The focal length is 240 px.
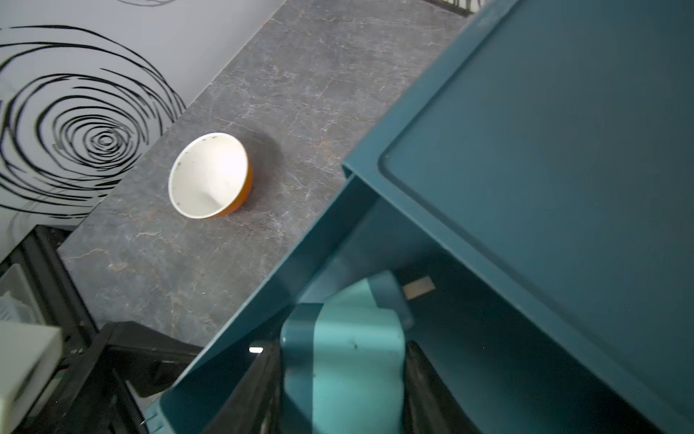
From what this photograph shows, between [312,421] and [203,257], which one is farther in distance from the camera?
[203,257]

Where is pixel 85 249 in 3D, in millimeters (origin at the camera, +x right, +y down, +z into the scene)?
(-426, 53, 404)

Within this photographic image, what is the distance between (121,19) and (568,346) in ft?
1.957

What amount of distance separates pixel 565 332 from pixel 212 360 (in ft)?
0.470

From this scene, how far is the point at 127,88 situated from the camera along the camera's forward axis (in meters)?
0.424

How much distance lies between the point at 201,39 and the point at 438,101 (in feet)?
1.785

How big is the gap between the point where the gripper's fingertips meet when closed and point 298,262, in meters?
0.045

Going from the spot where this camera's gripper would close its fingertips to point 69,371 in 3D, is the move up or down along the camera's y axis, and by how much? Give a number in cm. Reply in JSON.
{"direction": "down", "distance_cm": 4.0}

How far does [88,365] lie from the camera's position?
6.10 inches

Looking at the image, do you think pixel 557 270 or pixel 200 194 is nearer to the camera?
pixel 557 270

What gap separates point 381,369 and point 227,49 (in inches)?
24.35

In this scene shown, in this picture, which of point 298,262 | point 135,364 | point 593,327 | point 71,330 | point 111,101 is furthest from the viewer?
point 111,101

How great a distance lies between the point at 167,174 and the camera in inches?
16.28

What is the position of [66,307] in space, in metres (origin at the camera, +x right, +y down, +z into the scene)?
(-0.426, 0.135, 0.377)

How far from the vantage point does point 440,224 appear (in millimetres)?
87

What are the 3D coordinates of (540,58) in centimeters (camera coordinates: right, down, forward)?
(8.3, -6.1, 10.0)

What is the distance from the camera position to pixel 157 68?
1.439 feet

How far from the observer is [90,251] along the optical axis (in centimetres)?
40.1

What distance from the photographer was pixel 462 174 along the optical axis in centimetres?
9.4

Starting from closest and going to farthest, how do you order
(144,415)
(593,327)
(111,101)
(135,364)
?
(593,327) < (135,364) < (144,415) < (111,101)

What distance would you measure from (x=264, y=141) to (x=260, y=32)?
229 millimetres

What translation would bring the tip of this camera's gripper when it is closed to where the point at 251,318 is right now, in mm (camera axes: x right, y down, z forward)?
(-46, -1, 30)

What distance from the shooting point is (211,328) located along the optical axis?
32.6 cm

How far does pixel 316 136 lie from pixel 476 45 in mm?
291

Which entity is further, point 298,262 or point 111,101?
point 111,101

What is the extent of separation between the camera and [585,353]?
70 millimetres

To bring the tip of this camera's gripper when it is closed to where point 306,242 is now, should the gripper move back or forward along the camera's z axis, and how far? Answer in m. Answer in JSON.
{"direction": "forward", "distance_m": 0.021}
